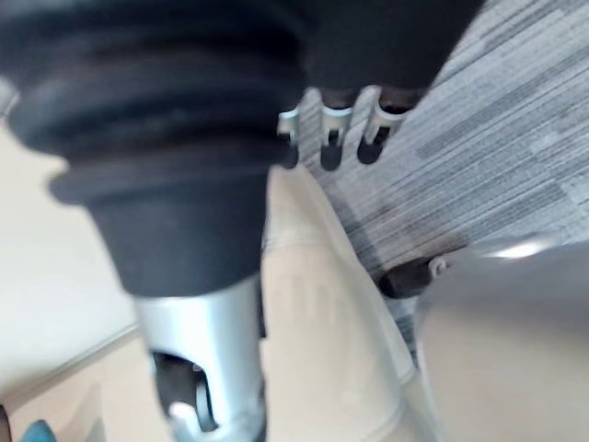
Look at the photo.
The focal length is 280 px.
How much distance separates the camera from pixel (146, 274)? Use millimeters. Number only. 60
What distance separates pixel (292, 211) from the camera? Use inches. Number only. 11.2
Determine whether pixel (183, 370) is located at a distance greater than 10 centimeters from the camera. no
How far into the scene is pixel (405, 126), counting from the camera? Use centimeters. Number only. 58.3
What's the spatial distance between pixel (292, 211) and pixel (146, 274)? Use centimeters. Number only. 22.9
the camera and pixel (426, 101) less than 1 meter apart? yes
